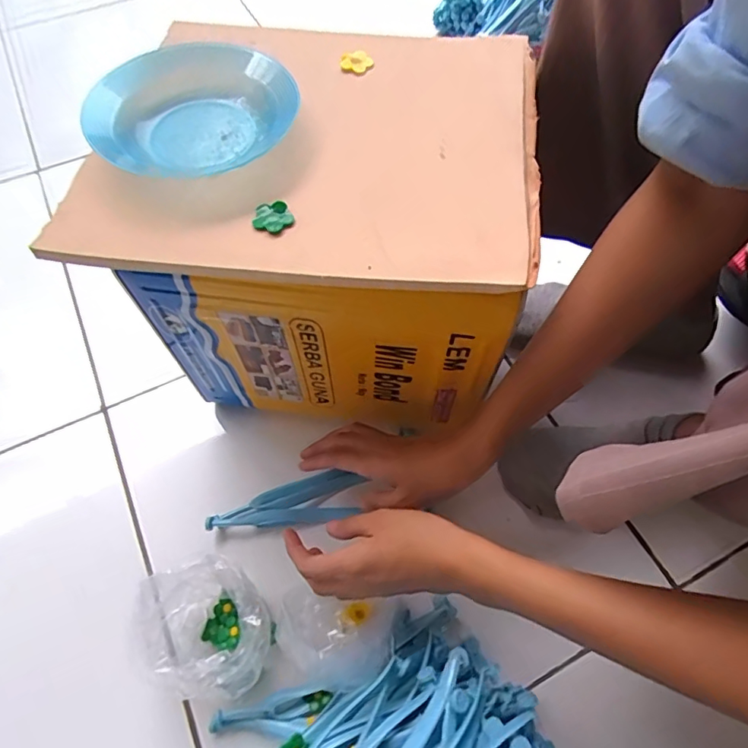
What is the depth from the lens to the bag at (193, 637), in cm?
39.3
